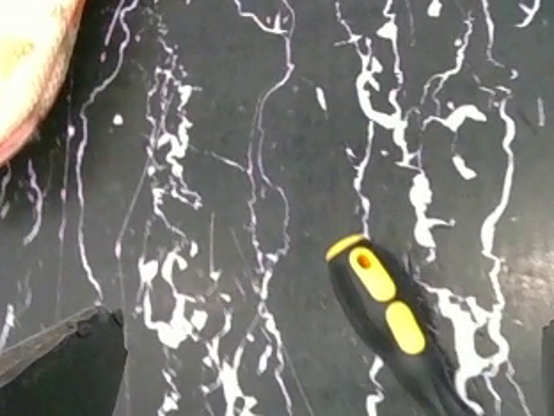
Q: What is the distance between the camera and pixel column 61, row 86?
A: Estimated at 39.1cm.
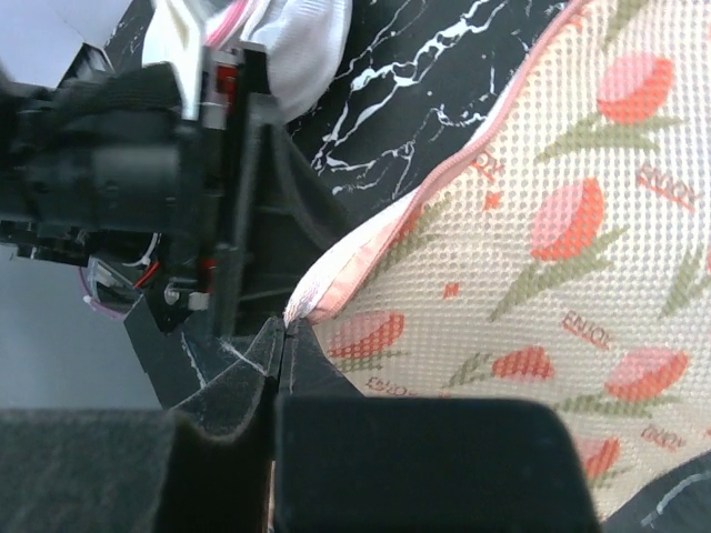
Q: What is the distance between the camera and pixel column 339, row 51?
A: Estimated at 33.8cm.
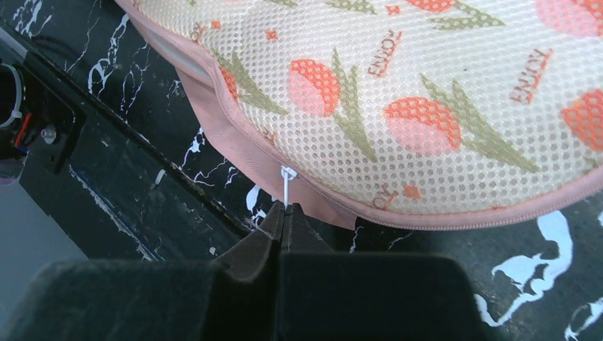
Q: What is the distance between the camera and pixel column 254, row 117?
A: Estimated at 14.7cm.
